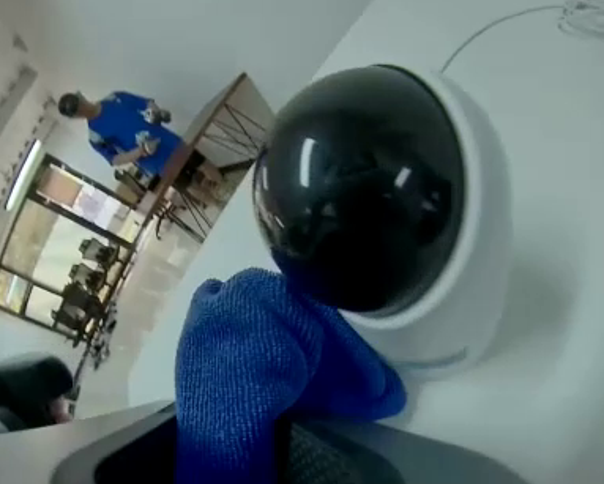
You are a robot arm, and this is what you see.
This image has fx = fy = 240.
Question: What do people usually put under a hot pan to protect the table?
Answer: A trivet

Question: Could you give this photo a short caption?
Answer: A blue cloth meets a shiny, dark-topped gadget in a bright room.

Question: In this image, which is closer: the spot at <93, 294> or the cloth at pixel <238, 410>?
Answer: The cloth at pixel <238, 410>.

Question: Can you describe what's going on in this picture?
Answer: A gripper holding a blue cloth is pressed up against a white device with a shiny black dome, which rests on a white surface. In the tilted background, a person in a blue shirt stands by a table holding something in their hands. Large windows and some chairs or equipment can be seen further back.

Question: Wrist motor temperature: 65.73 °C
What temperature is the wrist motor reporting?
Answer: 65.73 °C

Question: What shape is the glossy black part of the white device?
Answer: A rounded dome

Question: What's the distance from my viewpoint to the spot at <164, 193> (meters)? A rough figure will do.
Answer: 1.0 meters.

